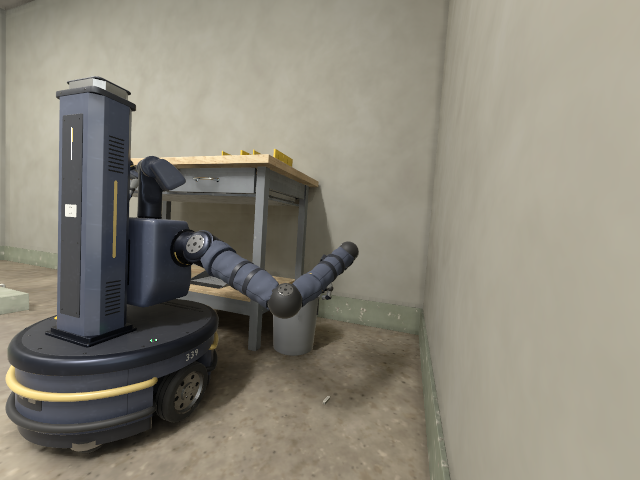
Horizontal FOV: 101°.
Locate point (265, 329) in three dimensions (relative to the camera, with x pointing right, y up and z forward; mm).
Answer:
(-311, -511, 1509)

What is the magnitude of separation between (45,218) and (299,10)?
3.143m

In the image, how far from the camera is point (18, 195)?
2.867m

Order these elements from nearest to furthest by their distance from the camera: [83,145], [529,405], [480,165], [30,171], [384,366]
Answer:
[529,405], [480,165], [83,145], [384,366], [30,171]

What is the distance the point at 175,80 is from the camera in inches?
83.50

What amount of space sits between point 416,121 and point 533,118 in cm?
145.6

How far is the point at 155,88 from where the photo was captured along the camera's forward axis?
2.192 meters

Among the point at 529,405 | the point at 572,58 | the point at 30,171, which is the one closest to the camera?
the point at 572,58

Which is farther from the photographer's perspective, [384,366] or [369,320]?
[369,320]

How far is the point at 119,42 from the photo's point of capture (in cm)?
231.0

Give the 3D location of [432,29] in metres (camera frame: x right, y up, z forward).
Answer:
(0.642, 1.200, 1.508)

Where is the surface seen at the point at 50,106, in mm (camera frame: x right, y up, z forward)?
(-2696, 1335, 2645)

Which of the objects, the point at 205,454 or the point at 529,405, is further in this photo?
the point at 205,454

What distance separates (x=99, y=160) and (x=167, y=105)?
1.851 metres

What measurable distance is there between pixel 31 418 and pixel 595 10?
45.30 inches

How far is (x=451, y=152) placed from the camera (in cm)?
85.5

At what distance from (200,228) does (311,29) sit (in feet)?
5.268

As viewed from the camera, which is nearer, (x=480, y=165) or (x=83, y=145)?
(x=480, y=165)

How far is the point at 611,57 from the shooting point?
15.8 cm

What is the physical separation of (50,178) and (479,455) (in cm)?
385.9

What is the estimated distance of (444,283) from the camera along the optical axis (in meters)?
0.771

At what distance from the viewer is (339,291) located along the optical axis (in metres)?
1.730

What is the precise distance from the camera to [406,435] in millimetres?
792
